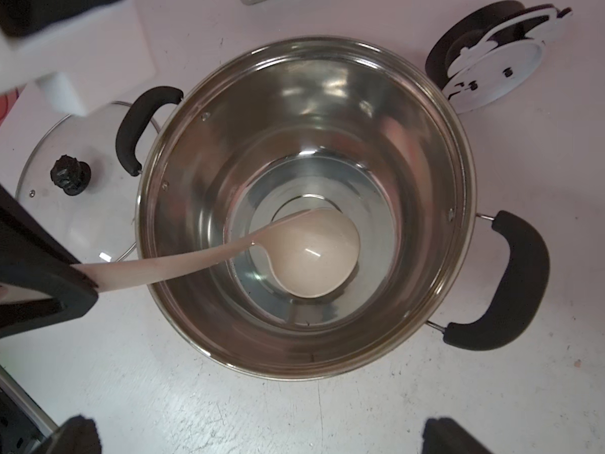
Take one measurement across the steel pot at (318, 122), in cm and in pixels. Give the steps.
Physical size ≈ 25.8 cm
Edges: (141, 256), (471, 160)
Apparent size = √((471 - 141)² + (256 - 160)²) = 344 px
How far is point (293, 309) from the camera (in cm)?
36.1
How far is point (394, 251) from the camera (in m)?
0.344
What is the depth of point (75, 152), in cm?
49.5
